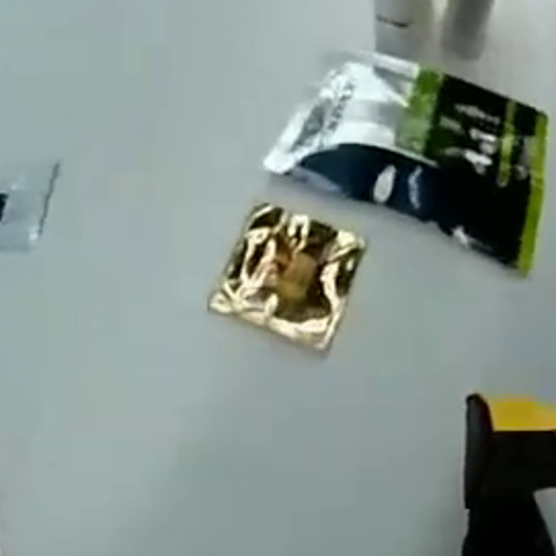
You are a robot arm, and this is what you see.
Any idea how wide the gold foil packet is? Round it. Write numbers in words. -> Six centimetres.
